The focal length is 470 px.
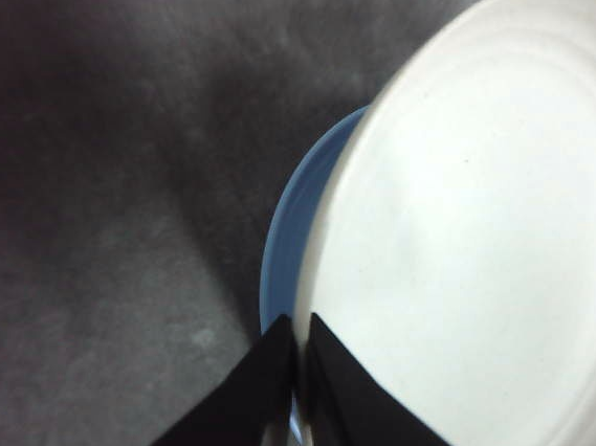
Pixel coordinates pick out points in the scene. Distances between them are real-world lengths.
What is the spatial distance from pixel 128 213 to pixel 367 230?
117 millimetres

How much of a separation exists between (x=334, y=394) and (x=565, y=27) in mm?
136

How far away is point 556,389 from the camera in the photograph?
7.92 inches

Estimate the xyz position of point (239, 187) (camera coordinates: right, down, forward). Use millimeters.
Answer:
(-28, -17, 226)

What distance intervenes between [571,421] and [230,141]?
19.5cm

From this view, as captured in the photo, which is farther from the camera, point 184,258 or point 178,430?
point 184,258

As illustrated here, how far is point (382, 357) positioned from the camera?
144 millimetres

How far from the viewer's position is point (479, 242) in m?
0.159

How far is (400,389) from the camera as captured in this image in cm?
15.1

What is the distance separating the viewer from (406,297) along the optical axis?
0.145 metres

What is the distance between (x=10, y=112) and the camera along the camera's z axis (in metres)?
0.190

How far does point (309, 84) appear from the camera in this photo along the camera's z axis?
0.812ft

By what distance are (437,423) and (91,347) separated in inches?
5.28

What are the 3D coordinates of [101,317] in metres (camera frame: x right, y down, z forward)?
(-0.080, 0.038, 0.195)

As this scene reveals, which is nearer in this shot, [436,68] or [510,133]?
[436,68]

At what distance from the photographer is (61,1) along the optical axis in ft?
0.663

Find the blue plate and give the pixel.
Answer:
[292,246]

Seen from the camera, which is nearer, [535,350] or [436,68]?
[436,68]
